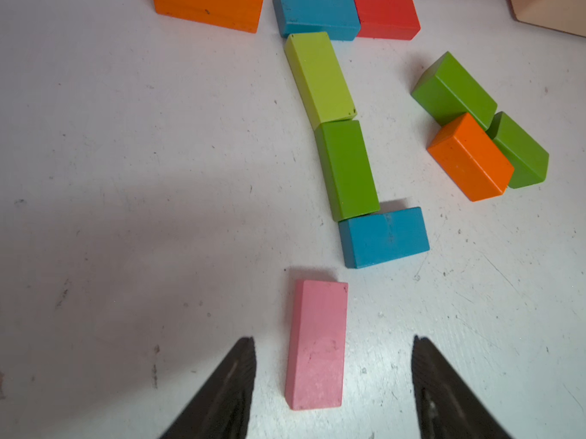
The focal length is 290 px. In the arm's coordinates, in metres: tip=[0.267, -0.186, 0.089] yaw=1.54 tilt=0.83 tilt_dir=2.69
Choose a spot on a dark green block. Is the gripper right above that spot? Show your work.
Dark green block: pixel (448, 92)
Spot straight below the gripper: (275, 322)
Error right in the picture: about 0.118 m
Error up in the picture: about 0.150 m
Picture right, in the arm's axes = (cos(yaw), sin(yaw)) = (cos(1.54), sin(1.54)) = (0.031, 1.000)
Picture up, in the arm's axes = (-sin(yaw), cos(yaw)) = (-1.000, 0.031)
Move = error right * picture right + error up * picture up = 0.118 * (0.031, 1.000) + 0.150 * (-1.000, 0.031) = (-0.146, 0.123) m
New position = tip + move = (0.267, -0.186) + (-0.146, 0.123) = (0.121, -0.063) m
Distance to move = sqrt((-0.146)^2 + 0.123^2) = 0.191 m
Lined up (within 0.02 m)? 0.191 >= 0.02, so no
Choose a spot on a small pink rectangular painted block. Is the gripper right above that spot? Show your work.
Small pink rectangular painted block: pixel (314, 386)
Spot straight below the gripper: (275, 322)
Error right in the picture: about 0.018 m
Error up in the picture: about -0.028 m
Picture right, in the arm's axes = (cos(yaw), sin(yaw)) = (cos(1.54), sin(1.54)) = (0.031, 1.000)
Picture up, in the arm's axes = (-sin(yaw), cos(yaw)) = (-1.000, 0.031)
Move = error right * picture right + error up * picture up = 0.018 * (0.031, 1.000) + (-0.028) * (-1.000, 0.031) = (0.029, 0.017) m
New position = tip + move = (0.267, -0.186) + (0.029, 0.017) = (0.296, -0.169) m
Distance to move = sqrt(0.029^2 + 0.017^2) = 0.034 m
Lined up (within 0.02 m)? 0.034 >= 0.02, so no
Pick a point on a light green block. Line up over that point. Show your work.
Light green block: pixel (308, 48)
Spot straight below the gripper: (275, 322)
Error right in the picture: about 0.010 m
Error up in the picture: about 0.161 m
Picture right, in the arm's axes = (cos(yaw), sin(yaw)) = (cos(1.54), sin(1.54)) = (0.031, 1.000)
Picture up, in the arm's axes = (-sin(yaw), cos(yaw)) = (-1.000, 0.031)
Move = error right * picture right + error up * picture up = 0.010 * (0.031, 1.000) + 0.161 * (-1.000, 0.031) = (-0.161, 0.015) m
New position = tip + move = (0.267, -0.186) + (-0.161, 0.015) = (0.106, -0.171) m
Distance to move = sqrt((-0.161)^2 + 0.015^2) = 0.162 m
Lined up before moving (within 0.02 m)? 0.162 >= 0.02, so no
